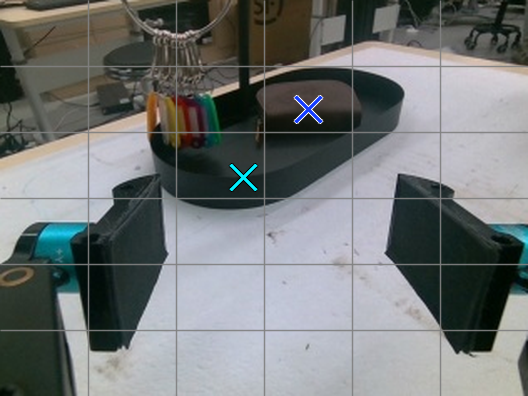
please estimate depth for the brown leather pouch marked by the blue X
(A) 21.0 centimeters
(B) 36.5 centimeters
(B) 36.5 centimeters
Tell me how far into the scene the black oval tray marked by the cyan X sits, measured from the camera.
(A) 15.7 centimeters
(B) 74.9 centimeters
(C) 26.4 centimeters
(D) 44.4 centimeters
(C) 26.4 centimeters
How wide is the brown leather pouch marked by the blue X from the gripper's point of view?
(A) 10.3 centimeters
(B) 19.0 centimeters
(A) 10.3 centimeters
